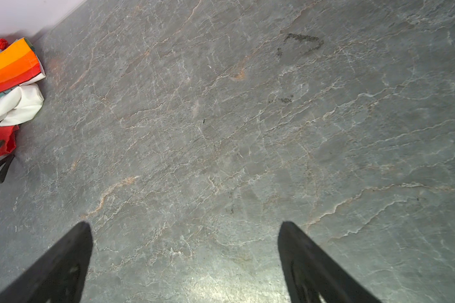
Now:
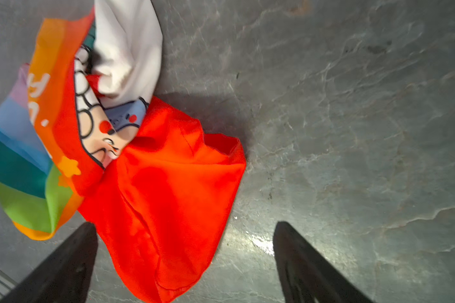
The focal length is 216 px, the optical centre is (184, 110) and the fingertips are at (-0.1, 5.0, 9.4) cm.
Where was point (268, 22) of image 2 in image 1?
[221, 84]
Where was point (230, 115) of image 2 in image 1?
[200, 150]
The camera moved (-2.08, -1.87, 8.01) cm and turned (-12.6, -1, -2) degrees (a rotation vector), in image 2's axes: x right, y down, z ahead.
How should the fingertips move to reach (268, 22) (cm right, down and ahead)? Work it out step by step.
In image 1: (221, 84)
Lens distortion: small
Corrected for the turn = (221, 84) rotated by (12.6, 1, 2) degrees = (229, 35)
Disparity in x = 229 - 268 = -39 px
Pixels from centre = 229 - 184 = 45 px
Depth = (focal length · move right - pixels from centre · move ahead) / disparity = (216 · (-2.08) - 45 · 8.01) / (-39) = (-449.28 - 360.45) / (-39) = -809.73 / (-39) = 20.8 cm
Right of the camera ≈ 8.1 cm
Down from the camera ≈ -7.9 cm
Offset = (right, down, depth) - fingertips = (8.1, -7.9, 20.8) - (-0.1, 5.0, 9.4) = (8.2, -12.9, 11.4) cm
Would closing now pinch that exact spot? no
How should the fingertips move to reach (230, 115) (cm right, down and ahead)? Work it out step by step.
In image 1: (200, 150)
Lens distortion: small
Corrected for the turn = (200, 150) rotated by (12.6, 1, 2) degrees = (203, 103)
Disparity in x = 203 - 230 = -27 px
Pixels from centre = 203 - 184 = 19 px
Depth = (focal length · move right - pixels from centre · move ahead) / disparity = (216 · (-2.08) - 19 · 8.01) / (-27) = (-449.28 - 152.19) / (-27) = -601.47 / (-27) = 22.3 cm
Right of the camera = (x - centre x) · depth / focal length = (230 - 184) · 22.3 / 216 = 4.7 cm
Down from the camera = (y - centre y) · depth / focal length = (115 - 110) · 22.3 / 216 = 0.5 cm
Offset = (right, down, depth) - fingertips = (4.7, 0.5, 22.3) - (-0.1, 5.0, 9.4) = (4.8, -4.5, 12.9) cm
Would closing now pinch that exact spot? no
